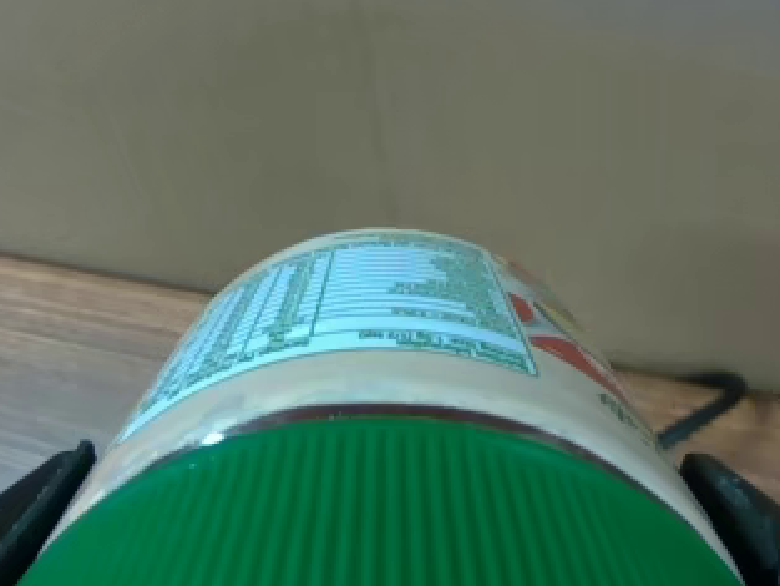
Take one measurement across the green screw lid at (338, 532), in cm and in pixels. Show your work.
Real size: about 5.1 cm
Edge pixels: (63, 532), (694, 532)
Size in the image = 694 - 63 = 631 px
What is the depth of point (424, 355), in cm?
7.4
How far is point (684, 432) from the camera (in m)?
0.258
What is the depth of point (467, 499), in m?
0.059
